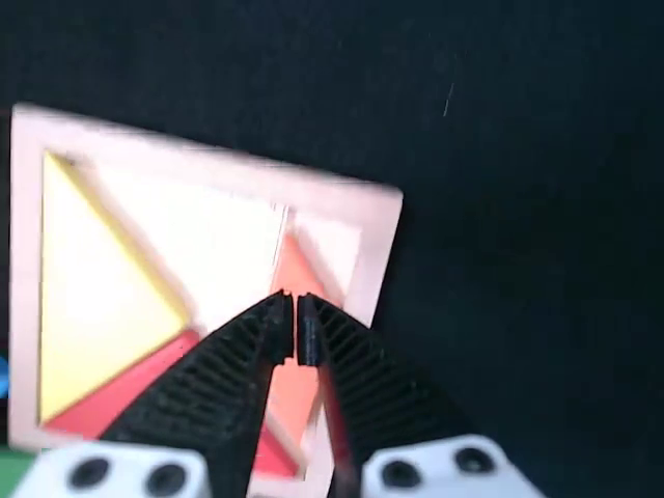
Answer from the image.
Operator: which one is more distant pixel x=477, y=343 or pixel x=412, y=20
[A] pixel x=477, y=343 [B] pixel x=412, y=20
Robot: [A] pixel x=477, y=343
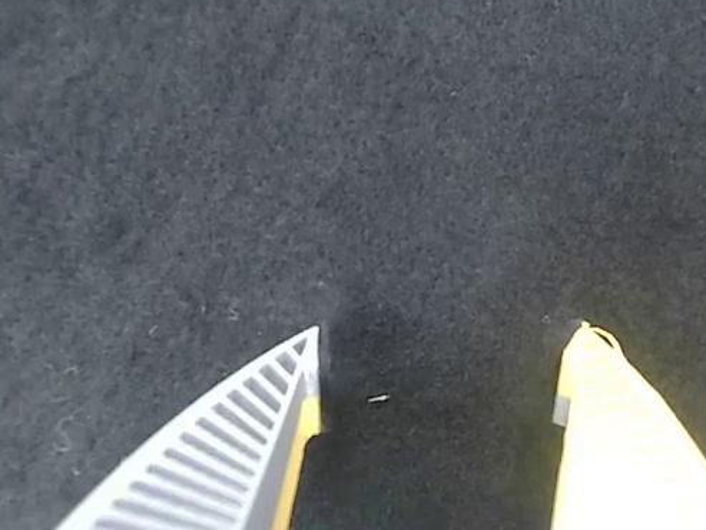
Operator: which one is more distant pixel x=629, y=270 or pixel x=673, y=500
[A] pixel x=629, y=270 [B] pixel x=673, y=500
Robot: [A] pixel x=629, y=270
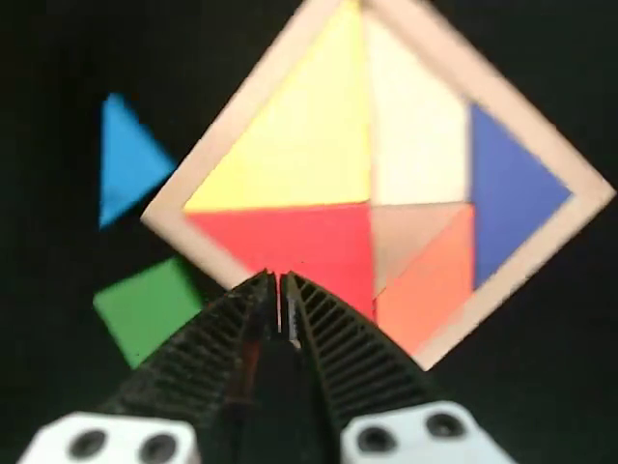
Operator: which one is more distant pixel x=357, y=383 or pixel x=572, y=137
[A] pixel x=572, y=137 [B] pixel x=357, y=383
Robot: [A] pixel x=572, y=137
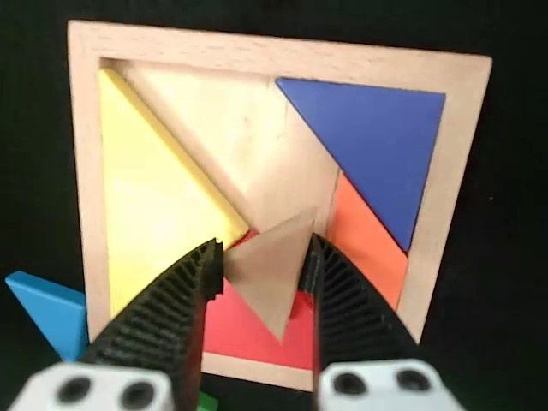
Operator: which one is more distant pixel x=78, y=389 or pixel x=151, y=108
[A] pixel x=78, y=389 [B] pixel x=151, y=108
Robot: [B] pixel x=151, y=108
